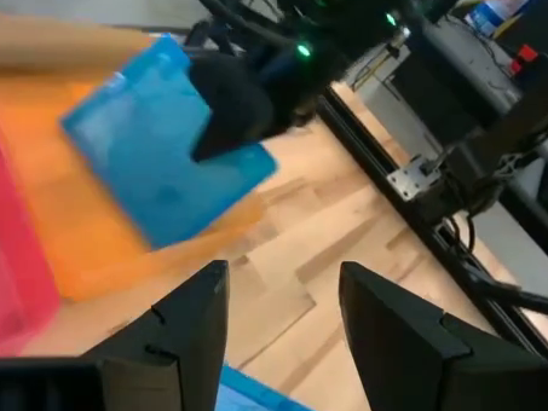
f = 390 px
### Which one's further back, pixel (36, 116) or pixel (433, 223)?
Pixel (433, 223), it's more distant.

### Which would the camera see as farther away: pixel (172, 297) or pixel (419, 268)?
Pixel (419, 268) is further away.

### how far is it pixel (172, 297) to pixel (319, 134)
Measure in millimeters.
Around 672 millimeters, point to point.

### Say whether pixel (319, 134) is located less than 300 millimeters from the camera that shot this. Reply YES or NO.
NO

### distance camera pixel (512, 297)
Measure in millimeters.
It's 606 millimeters away.

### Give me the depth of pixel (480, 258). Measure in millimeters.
Roughly 680 millimeters from the viewpoint.

